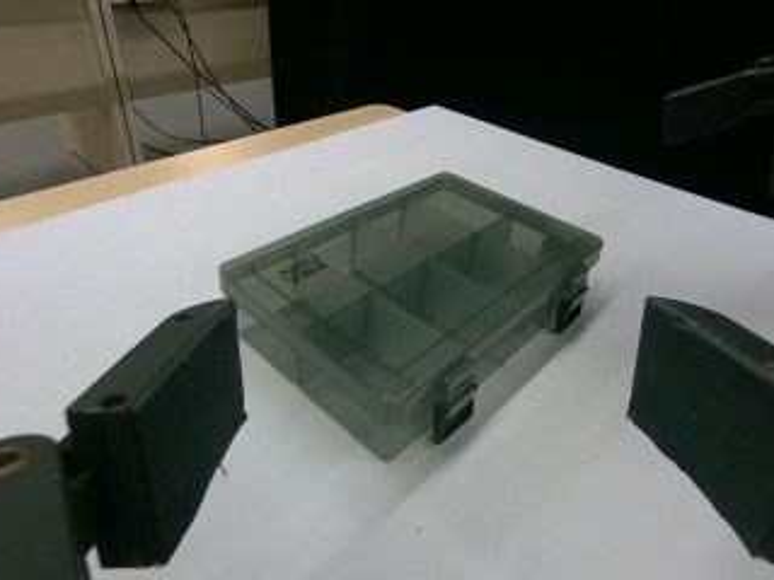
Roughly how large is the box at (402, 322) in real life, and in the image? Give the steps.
Real span: about 20.3 cm
Edge pixels: (286, 372), (596, 239)
Apparent span = sqrt((596 - 286)^2 + (372 - 239)^2) = 337 px
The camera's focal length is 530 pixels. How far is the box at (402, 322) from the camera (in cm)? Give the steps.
Distance = focal length * real span / apparent span = 530 * 20.3 / 337 = 31.9 cm
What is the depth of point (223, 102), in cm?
208.5
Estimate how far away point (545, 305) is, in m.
0.296
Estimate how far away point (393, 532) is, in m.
0.216
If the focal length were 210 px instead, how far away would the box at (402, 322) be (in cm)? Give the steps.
Distance = focal length * real span / apparent span = 210 * 20.3 / 337 = 12.6 cm
